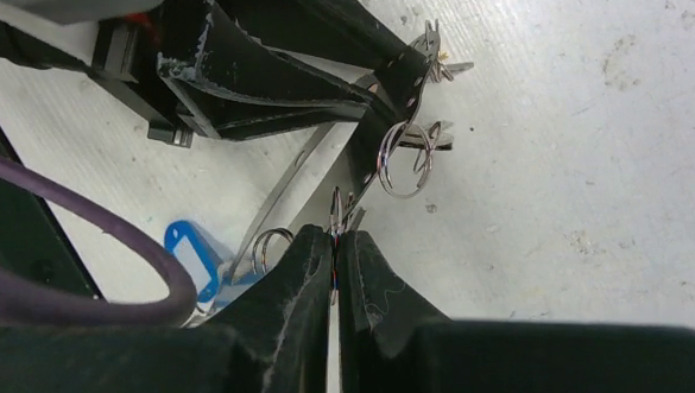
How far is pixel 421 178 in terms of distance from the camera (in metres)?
0.257

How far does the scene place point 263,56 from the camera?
159mm

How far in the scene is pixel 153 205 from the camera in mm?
284

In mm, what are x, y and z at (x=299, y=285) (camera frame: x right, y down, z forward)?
(-9, 16, 97)

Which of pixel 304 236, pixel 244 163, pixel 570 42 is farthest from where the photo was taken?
pixel 244 163

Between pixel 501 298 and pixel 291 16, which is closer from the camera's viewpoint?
pixel 291 16

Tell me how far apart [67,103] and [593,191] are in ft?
0.909

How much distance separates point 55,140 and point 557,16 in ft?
0.878

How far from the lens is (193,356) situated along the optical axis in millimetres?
37

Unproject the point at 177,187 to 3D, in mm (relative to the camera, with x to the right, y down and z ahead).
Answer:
(-92, -5, 279)

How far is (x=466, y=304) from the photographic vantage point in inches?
10.87

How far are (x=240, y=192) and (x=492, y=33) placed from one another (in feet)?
0.492

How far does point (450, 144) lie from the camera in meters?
0.254

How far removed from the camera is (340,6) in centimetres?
18.3

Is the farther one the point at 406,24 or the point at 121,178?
the point at 121,178

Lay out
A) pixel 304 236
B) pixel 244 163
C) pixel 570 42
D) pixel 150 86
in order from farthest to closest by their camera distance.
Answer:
pixel 244 163
pixel 570 42
pixel 150 86
pixel 304 236

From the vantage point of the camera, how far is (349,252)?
0.116 metres

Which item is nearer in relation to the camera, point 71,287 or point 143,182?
point 143,182

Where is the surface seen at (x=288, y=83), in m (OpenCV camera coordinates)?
(-0.020, -0.038, 0.170)

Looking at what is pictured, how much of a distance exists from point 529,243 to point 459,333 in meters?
0.245

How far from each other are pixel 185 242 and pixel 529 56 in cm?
19.9

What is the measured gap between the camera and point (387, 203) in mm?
267

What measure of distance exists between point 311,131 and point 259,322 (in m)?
0.192
